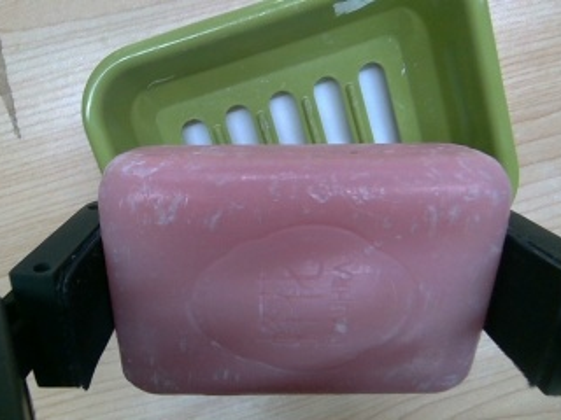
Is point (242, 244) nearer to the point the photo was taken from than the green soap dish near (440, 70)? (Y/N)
Y.

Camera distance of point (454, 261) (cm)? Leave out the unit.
7.5

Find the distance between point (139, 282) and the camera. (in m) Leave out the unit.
0.072

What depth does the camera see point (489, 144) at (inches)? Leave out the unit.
5.0

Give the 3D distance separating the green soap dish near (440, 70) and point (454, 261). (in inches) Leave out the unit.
3.6

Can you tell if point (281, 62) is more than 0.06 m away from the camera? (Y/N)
Y.

